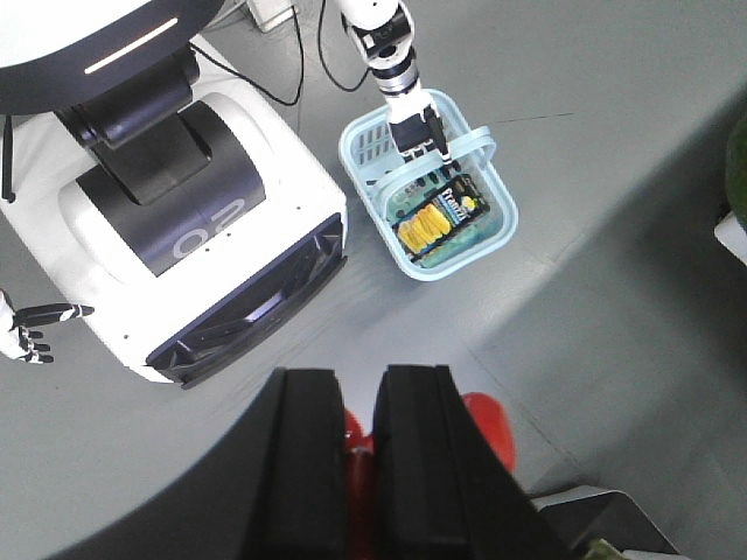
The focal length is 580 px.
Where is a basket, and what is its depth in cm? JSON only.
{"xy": [496, 215], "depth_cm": 105.4}
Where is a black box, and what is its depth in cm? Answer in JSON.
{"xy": [438, 221], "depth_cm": 102.8}
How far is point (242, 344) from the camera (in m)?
1.03
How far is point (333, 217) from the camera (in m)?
0.95
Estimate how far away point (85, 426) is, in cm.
107.3
